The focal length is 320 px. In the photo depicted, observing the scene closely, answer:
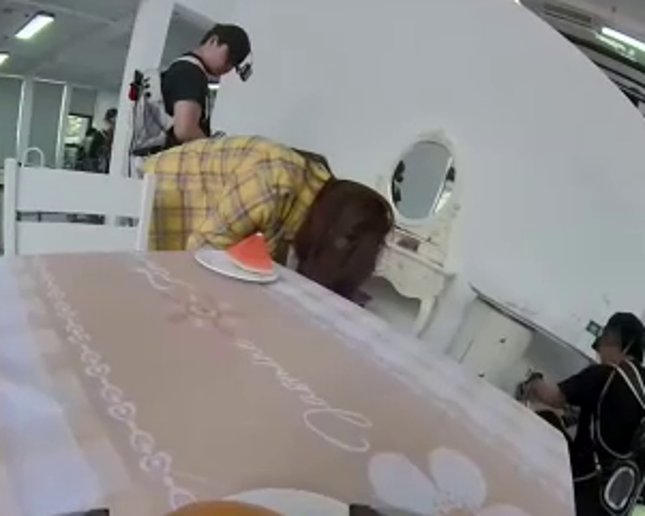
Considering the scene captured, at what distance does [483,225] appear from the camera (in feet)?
7.669

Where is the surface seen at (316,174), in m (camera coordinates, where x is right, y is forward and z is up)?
(-0.014, 0.913, 0.226)

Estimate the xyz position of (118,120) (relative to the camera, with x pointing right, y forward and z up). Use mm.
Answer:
(-1818, 2736, 1427)

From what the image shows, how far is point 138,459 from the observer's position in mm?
140

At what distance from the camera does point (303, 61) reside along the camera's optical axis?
9.650 ft

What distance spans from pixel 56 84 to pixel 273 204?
6417 mm

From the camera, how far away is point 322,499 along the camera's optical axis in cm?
15.8

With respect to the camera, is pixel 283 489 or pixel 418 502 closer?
pixel 283 489

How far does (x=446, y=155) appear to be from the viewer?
2.453 m

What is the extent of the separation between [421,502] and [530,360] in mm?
1990

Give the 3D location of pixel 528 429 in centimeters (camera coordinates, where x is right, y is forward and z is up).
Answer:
(29.8, 39.1, -21.2)

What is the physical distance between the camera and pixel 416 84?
2.539 metres

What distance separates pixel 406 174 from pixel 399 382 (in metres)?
2.382

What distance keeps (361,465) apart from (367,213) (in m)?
0.771

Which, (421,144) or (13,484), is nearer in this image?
(13,484)

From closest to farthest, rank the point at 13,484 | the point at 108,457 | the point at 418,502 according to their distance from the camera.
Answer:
the point at 13,484, the point at 108,457, the point at 418,502

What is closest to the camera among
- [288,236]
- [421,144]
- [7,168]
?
[7,168]

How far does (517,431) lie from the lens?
37.4cm

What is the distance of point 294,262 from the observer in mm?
939

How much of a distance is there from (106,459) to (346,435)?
187 millimetres

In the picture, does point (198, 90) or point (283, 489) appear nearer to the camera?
point (283, 489)

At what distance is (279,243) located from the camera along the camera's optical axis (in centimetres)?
89.4

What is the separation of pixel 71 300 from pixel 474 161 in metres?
2.596
